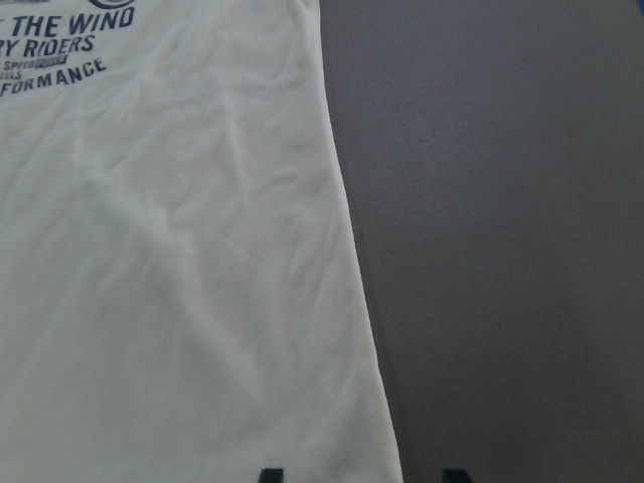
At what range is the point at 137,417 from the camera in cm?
17.7

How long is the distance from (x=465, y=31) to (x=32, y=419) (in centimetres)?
28.0

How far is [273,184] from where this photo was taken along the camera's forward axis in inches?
8.70

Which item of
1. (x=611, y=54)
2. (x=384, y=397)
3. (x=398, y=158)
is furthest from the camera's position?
(x=611, y=54)

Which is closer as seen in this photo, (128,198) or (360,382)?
(360,382)

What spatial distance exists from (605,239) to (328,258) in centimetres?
12.3

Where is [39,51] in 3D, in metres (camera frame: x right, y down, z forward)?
(-0.161, -0.107, 0.264)

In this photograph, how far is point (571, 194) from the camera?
0.708ft

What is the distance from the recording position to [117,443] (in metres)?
0.17

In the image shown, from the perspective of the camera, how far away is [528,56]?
253 mm

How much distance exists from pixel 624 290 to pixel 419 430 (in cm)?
10.6

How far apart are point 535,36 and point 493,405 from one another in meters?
0.20

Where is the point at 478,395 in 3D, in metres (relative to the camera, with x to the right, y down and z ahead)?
(0.060, 0.060, 0.180)

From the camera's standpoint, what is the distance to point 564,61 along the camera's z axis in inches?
9.85

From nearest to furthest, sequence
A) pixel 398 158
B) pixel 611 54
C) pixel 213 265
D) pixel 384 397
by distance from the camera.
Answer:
pixel 384 397, pixel 213 265, pixel 398 158, pixel 611 54

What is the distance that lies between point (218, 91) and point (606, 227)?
200 mm

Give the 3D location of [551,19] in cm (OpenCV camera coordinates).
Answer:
(13.0, -12.6, 26.4)

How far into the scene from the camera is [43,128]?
0.781ft

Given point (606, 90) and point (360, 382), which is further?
point (606, 90)

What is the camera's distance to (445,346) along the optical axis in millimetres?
188

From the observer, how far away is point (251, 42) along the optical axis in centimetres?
26.3

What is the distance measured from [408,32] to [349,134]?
0.08m

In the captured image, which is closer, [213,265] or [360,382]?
[360,382]
